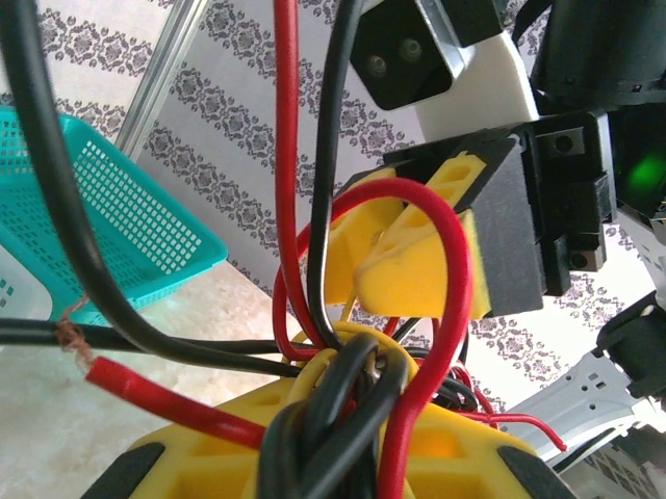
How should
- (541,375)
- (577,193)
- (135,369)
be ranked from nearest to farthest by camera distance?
(577,193) → (135,369) → (541,375)

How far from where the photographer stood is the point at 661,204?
21.0 cm

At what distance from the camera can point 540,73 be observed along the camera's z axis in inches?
7.86

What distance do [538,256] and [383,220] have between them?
2.34 inches

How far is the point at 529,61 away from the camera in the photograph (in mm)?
608

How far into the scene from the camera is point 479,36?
0.481 ft

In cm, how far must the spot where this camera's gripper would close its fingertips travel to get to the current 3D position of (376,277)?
4.0

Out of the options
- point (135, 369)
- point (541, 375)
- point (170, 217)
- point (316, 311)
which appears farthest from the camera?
point (541, 375)

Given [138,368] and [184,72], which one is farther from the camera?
[184,72]

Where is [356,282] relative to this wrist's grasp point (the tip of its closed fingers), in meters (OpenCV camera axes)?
(0.008, -0.026, 0.028)

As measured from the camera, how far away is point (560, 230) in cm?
15.4

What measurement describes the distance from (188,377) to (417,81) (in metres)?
0.47

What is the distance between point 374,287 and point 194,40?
80.3cm

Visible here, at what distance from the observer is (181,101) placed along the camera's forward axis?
801 millimetres

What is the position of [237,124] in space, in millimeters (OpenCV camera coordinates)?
(-168, -245, 779)

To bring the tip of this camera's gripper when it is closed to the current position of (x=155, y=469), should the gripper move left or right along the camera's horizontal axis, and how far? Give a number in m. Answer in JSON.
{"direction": "left", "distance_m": 0.025}

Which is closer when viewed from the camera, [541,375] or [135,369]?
[135,369]

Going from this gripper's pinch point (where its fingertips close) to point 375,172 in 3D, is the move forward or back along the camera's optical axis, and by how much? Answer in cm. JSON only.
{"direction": "forward", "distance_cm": 9.0}

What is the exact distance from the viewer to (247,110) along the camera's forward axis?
2.513 ft

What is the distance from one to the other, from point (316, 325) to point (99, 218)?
0.66 metres

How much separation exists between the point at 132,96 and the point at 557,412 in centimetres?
85.3

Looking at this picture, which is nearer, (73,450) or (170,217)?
(73,450)

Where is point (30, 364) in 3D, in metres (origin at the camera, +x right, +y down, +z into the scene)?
(-0.304, 0.115, 0.416)

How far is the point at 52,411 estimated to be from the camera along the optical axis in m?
0.40

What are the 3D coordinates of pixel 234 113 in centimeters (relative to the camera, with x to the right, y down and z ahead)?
(-17.3, -26.4, 77.5)

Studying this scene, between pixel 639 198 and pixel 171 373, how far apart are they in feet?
1.64

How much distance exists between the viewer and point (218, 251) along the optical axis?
600 millimetres
